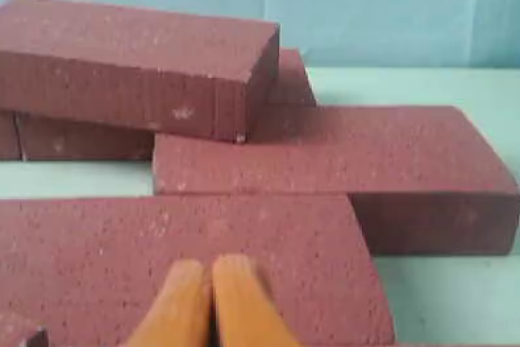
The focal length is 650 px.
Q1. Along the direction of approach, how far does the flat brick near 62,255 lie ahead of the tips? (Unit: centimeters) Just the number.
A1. 20.7

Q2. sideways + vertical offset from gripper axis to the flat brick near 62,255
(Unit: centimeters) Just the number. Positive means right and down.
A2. (-8.1, 11.2)

